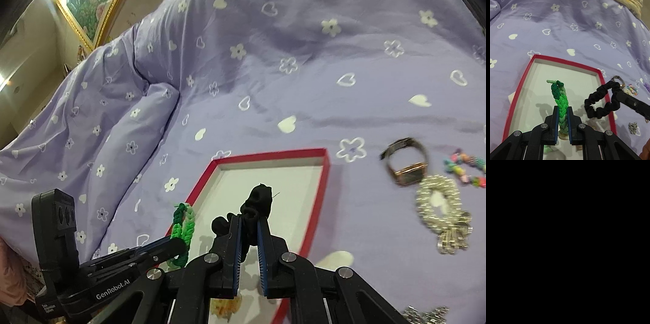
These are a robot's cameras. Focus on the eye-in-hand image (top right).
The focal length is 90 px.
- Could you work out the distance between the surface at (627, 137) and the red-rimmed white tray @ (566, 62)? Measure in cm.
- Roughly 28.9 centimeters
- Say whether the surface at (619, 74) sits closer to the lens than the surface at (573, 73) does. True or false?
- False
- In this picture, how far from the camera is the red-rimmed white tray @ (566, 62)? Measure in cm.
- Roughly 25.9 centimeters
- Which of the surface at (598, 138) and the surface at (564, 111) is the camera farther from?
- The surface at (564, 111)
